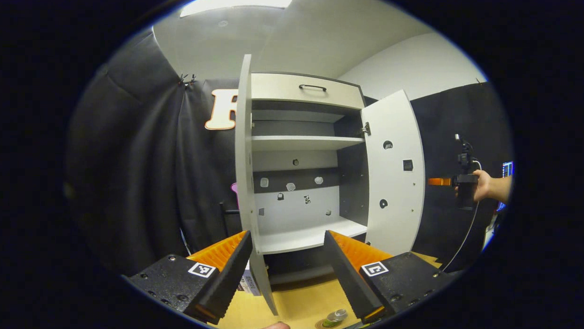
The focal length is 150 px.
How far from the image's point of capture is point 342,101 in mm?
559

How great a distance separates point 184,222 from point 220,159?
0.442 meters

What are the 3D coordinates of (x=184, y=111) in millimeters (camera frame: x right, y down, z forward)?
(-650, -370, 689)

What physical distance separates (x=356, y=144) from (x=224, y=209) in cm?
75.7

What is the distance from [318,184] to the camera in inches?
30.55

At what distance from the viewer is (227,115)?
761mm

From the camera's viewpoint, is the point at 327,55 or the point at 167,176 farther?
the point at 327,55

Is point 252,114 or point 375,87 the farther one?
point 375,87

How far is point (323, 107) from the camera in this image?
579 millimetres

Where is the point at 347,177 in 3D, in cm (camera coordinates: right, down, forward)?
(28.4, 7.4, 72.7)

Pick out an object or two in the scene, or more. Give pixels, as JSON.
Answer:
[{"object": "cabinet", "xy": [303, 136]}, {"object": "bottle", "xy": [336, 316]}]

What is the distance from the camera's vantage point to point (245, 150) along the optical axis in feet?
0.706

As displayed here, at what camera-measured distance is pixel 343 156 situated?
76.4cm

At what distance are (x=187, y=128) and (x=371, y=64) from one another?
2878mm

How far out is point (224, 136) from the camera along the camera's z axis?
2.466 feet

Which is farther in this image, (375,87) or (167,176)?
(375,87)

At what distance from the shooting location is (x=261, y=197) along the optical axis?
2.244ft

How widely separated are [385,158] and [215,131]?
2.717 ft
